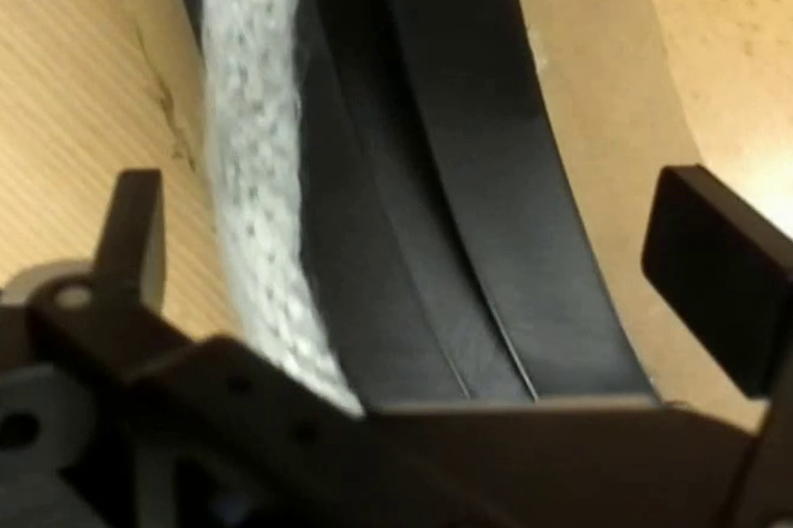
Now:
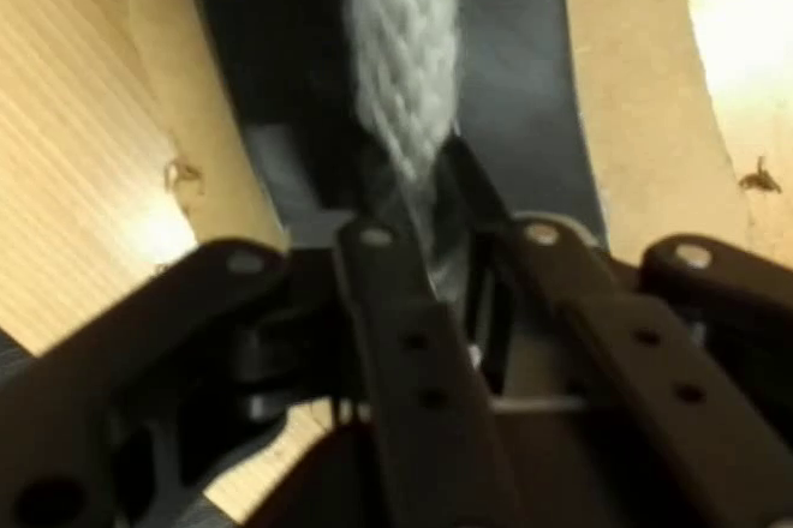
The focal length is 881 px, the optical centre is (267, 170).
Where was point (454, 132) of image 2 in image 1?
moved
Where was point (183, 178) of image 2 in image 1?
moved
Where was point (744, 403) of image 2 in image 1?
on the gripper
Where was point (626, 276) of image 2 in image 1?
on the gripper
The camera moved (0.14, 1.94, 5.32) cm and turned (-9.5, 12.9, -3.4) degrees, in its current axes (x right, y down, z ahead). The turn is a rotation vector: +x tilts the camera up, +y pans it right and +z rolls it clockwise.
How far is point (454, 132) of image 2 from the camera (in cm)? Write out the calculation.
In image 1: it moved, so can't triangulate
Estimated depth ≈ 15.9 cm
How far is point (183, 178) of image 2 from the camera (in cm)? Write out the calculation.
In image 1: it moved, so can't triangulate
Estimated depth ≈ 18.2 cm
